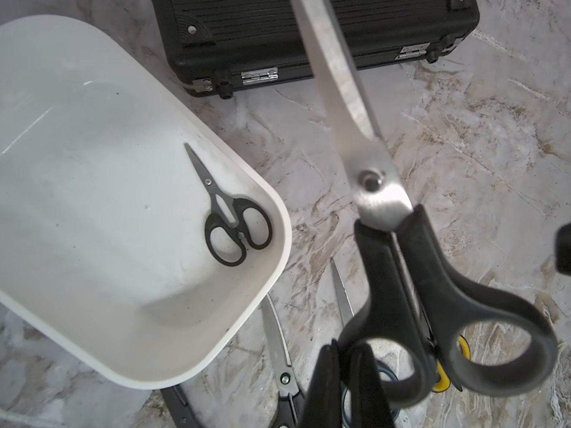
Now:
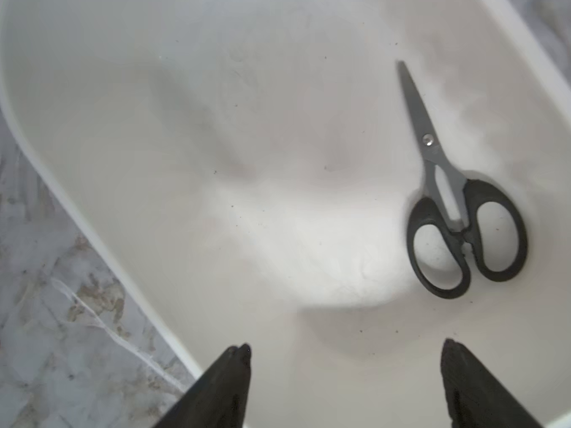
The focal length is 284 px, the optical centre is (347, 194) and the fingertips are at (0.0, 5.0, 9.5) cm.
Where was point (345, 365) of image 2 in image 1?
[179, 334]
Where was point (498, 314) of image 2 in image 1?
[265, 268]
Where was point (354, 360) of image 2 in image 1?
[186, 329]
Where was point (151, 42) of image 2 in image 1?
out of view
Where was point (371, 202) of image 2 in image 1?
[181, 222]
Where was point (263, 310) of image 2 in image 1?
[112, 312]
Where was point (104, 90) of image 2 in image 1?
out of view
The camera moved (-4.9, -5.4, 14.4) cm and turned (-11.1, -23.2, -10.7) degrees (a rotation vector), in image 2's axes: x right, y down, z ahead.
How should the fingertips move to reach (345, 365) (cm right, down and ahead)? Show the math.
In image 1: (179, 334)
Lens distortion: small
Corrected for the turn = (179, 334) rotated by (11.1, 23.2, 10.7) degrees = (302, 240)
Shift in y = 240 - 365 = -125 px
Pixels from centre = 240 - 194 = 46 px
Depth = (focal length * move down - pixels from centre * move ahead) / shift = (284 * (-5.4) - 46 * 14.4) / (-125) = (-1533.6 - 662.4) / (-125) = -2196 / (-125) = 17.6 cm
Right of the camera: about -0.1 cm
Down from the camera: about 10.0 cm
Offset = (right, down, depth) - fingertips = (-0.1, 10.0, 17.6) - (0.0, 5.0, 9.5) = (-0.1, 5.0, 8.1) cm
Between the fingers? no
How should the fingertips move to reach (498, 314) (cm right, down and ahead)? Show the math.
In image 1: (265, 268)
Lens distortion: small
Corrected for the turn = (265, 268) rotated by (11.1, 23.2, 10.7) degrees = (376, 204)
Shift in x = 376 - 498 = -122 px
Pixels from centre = 376 - 347 = 29 px
Depth = (focal length * move right - pixels from centre * move ahead) / shift = (284 * (-4.9) - 29 * 14.4) / (-122) = (-1391.6 - 417.6) / (-122) = -1809.2 / (-122) = 14.8 cm
Right of the camera: about 7.9 cm
Down from the camera: about 5.8 cm
Offset = (right, down, depth) - fingertips = (7.9, 5.8, 14.8) - (0.0, 5.0, 9.5) = (7.9, 0.8, 5.3) cm
Between the fingers? no
